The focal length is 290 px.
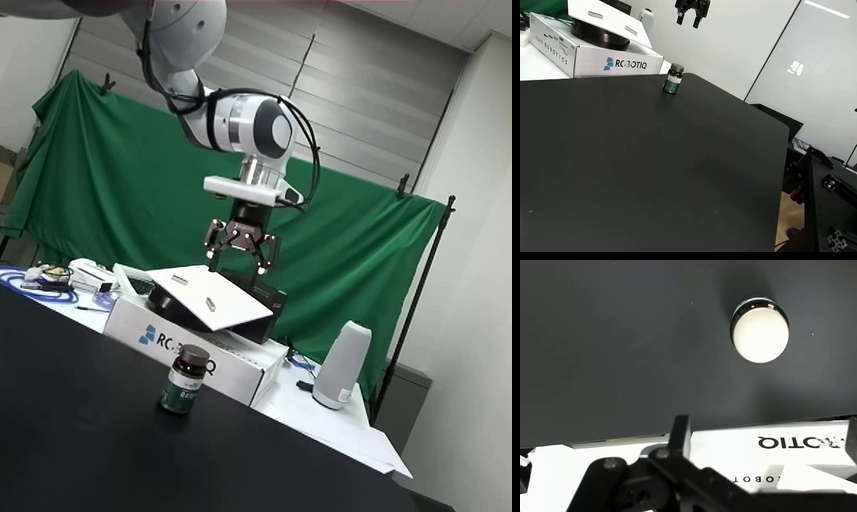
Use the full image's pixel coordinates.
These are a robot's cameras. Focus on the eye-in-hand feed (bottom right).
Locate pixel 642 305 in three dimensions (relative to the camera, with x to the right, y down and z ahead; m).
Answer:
(-0.060, -0.109, 0.403)

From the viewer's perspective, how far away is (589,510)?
8.6 centimetres

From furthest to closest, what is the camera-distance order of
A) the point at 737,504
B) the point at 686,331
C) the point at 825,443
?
1. the point at 825,443
2. the point at 686,331
3. the point at 737,504

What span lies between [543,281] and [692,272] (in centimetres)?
20.3

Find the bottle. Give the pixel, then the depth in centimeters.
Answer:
(761, 334), 26.9 centimeters

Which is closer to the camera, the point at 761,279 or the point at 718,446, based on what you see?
the point at 761,279

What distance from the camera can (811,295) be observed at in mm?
362

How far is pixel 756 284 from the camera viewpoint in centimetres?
36.9

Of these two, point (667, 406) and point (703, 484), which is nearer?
point (703, 484)

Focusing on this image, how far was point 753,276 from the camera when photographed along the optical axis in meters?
0.366

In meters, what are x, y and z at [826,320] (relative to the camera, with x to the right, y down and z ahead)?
(0.180, -0.086, 0.369)

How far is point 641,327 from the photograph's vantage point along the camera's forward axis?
0.415m

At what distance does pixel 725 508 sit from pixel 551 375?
449 millimetres

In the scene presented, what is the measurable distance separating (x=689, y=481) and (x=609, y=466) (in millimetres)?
32

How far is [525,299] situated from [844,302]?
1.414 ft

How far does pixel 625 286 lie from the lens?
1.310 feet

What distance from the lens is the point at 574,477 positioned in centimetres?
56.2

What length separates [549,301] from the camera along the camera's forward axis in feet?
1.398
